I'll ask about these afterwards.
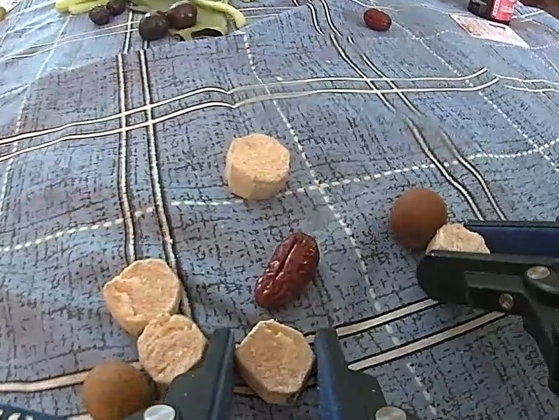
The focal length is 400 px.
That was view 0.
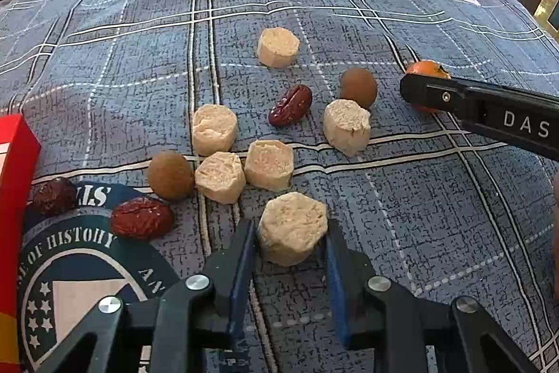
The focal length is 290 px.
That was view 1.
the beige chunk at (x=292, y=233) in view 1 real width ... 0.9 inches
